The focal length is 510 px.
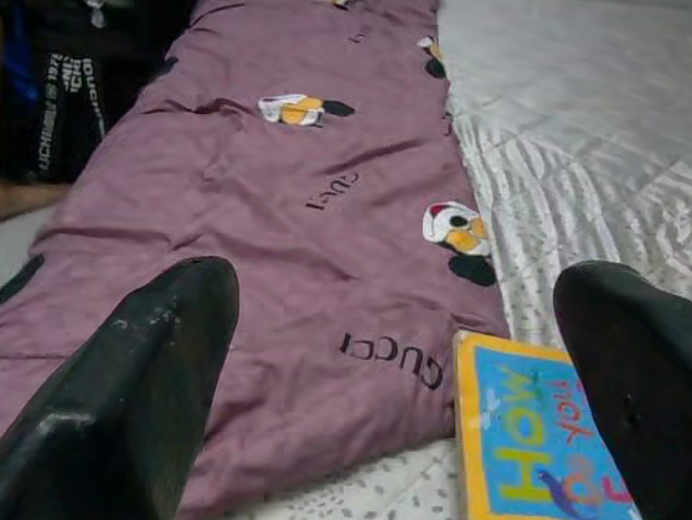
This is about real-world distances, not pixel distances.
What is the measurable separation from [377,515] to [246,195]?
35.2cm

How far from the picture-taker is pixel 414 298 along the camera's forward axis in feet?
1.534

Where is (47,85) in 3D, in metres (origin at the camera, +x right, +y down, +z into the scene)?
(-0.612, -0.359, 1.047)

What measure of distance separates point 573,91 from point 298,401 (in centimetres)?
77.8

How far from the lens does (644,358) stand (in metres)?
0.069

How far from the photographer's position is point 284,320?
17.12 inches

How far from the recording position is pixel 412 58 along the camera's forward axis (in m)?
0.849

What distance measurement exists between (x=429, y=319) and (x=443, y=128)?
0.369 metres

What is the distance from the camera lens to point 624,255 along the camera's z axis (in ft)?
1.865

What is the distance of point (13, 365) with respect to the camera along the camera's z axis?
39.9 centimetres

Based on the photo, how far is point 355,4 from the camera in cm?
103.1

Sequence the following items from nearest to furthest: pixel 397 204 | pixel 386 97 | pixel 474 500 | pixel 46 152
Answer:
pixel 474 500, pixel 397 204, pixel 386 97, pixel 46 152

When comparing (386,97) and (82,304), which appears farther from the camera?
(386,97)

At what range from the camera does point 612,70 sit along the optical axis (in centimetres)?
93.8

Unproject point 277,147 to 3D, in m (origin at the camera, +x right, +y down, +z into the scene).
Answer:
(-0.089, -0.146, 0.653)

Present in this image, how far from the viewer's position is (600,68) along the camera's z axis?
0.940m

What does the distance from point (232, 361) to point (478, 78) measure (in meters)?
0.723

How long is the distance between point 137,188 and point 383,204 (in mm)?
282

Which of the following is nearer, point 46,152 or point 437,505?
point 437,505

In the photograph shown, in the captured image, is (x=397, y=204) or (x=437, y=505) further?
(x=397, y=204)

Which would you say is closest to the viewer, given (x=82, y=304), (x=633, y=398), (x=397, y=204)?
(x=633, y=398)

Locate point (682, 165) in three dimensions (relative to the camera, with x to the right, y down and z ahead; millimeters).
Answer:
(494, -138, 711)

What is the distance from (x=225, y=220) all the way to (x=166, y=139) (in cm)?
20.1
